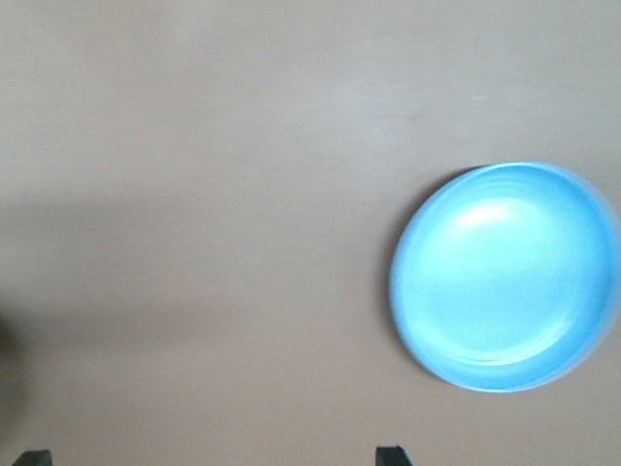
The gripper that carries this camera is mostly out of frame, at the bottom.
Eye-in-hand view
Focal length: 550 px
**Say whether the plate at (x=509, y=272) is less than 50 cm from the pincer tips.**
yes

